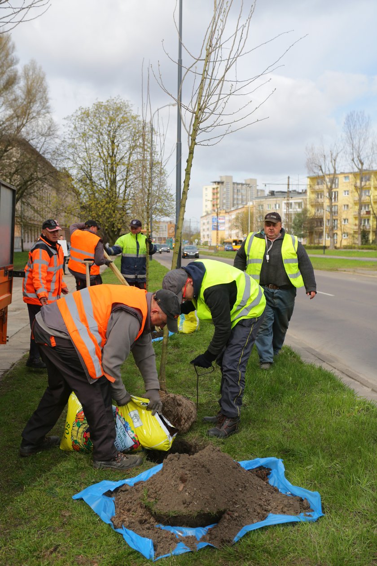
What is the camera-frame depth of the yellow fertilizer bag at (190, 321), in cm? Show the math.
Opposite edges: (190, 312), (190, 334)
True size across the view ~ 22.6 cm
Apparent size = 334 - 312 = 22 px
Focal length ~ 480 px
Depth = focal length * true size / apparent size = 480 * 22.6 / 22 = 493.1 cm
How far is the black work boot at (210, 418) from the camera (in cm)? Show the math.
Opposite edges: (202, 421), (221, 414)
True size across the view ~ 17.9 cm
Apparent size = sqrt((221 - 202)**2 + (421 - 414)**2) = 20 px
Depth = focal length * true size / apparent size = 480 * 17.9 / 20 = 429.6 cm
